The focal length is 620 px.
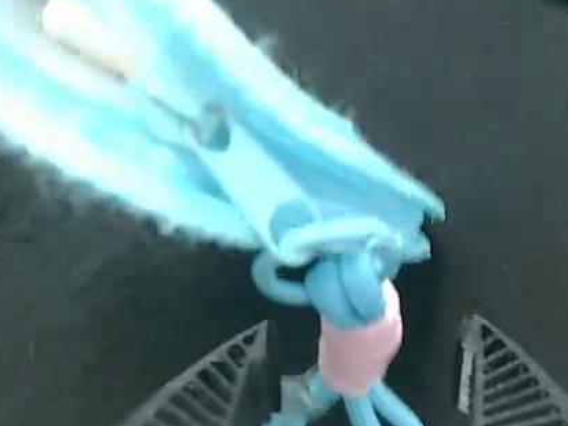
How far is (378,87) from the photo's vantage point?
12.62 inches

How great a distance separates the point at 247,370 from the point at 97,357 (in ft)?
0.374

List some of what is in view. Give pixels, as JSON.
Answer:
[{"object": "pull cord", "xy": [348, 286]}, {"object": "slider", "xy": [298, 230]}]

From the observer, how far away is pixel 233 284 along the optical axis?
236 mm

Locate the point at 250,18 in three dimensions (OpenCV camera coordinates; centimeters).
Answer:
(-1.8, -10.4, 34.5)

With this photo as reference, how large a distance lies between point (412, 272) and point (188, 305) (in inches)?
3.56

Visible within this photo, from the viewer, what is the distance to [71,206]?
25.1 cm

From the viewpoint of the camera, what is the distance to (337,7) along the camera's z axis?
361 mm

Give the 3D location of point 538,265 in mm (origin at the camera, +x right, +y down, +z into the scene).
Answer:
(110, 22, 260)

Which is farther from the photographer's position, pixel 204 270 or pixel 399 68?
pixel 399 68

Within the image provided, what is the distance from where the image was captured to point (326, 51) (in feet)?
1.099

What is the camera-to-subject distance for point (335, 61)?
33.1 centimetres

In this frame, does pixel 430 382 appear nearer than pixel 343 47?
Yes

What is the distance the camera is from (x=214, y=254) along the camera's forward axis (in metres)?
0.243

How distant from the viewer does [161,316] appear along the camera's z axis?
0.736 ft

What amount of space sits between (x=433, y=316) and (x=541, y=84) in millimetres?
171

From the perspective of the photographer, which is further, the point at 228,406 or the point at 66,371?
the point at 66,371

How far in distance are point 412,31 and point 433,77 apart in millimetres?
40
